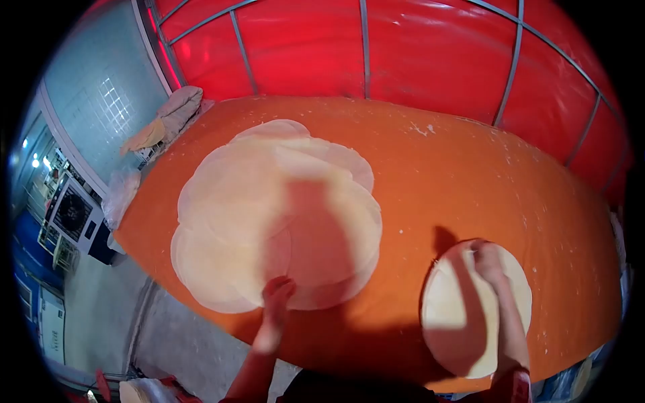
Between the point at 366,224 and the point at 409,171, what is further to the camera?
the point at 409,171

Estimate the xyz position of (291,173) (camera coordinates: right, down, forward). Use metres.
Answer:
(-0.121, -0.155, 0.715)

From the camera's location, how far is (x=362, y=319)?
44.6cm

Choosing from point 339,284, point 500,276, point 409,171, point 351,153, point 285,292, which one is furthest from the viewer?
point 351,153

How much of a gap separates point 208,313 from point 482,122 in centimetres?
165.1

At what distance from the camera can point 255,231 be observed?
1.991ft

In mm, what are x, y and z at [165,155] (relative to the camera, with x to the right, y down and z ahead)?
(-1086, -414, 1035)

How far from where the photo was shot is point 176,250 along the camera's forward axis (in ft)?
1.946

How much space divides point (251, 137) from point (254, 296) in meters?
0.721

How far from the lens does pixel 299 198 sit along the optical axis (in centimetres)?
66.0

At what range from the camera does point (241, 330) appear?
0.456 metres

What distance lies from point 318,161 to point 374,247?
0.379 meters

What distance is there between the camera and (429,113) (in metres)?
0.877

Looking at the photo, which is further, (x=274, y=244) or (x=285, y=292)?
(x=274, y=244)

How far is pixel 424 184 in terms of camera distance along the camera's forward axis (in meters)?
0.647

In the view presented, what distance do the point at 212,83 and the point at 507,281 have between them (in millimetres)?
1989

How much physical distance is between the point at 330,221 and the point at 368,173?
0.227 metres

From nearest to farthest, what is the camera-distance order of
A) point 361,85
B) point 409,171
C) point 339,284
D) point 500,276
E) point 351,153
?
1. point 500,276
2. point 339,284
3. point 409,171
4. point 351,153
5. point 361,85

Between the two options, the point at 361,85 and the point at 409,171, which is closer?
the point at 409,171

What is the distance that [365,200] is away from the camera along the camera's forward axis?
62.9cm

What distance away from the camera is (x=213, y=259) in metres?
0.561

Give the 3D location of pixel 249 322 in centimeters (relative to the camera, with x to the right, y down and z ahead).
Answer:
(-19.9, 27.3, 46.0)

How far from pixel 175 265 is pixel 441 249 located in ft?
2.847
